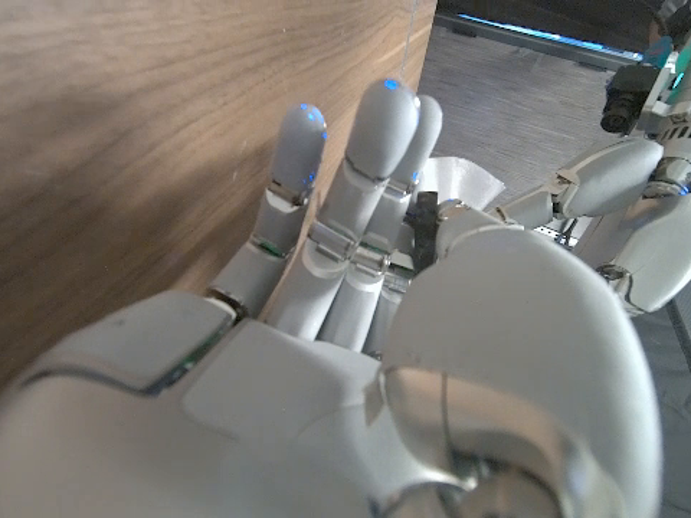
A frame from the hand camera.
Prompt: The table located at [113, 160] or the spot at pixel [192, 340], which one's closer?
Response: the spot at pixel [192, 340]

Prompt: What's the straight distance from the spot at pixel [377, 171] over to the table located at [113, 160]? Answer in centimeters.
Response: approx. 10.2 cm

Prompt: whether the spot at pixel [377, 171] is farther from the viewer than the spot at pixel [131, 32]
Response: no

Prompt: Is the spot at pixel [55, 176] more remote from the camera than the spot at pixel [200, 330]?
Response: yes

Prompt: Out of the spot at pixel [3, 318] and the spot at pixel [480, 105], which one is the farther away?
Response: the spot at pixel [480, 105]

